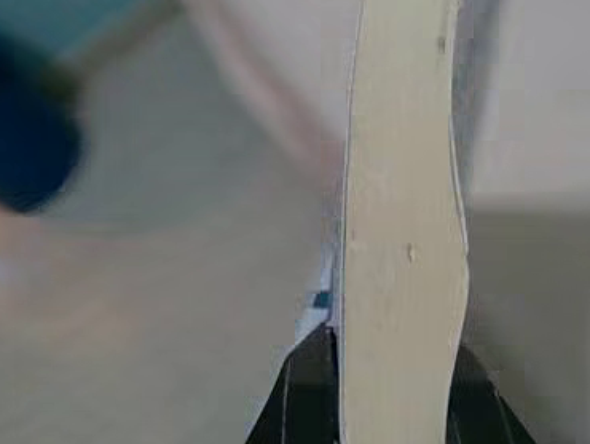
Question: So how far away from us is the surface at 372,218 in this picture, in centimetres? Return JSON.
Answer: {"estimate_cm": 7.4}

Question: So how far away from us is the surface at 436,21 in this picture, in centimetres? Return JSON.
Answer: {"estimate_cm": 8.1}

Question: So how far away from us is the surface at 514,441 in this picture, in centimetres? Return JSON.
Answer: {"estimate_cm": 6.9}

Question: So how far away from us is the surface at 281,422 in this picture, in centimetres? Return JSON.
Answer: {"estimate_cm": 7.2}

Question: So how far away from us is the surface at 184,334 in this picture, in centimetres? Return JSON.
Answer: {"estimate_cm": 87.6}

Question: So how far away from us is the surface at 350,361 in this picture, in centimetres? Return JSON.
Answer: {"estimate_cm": 7.1}

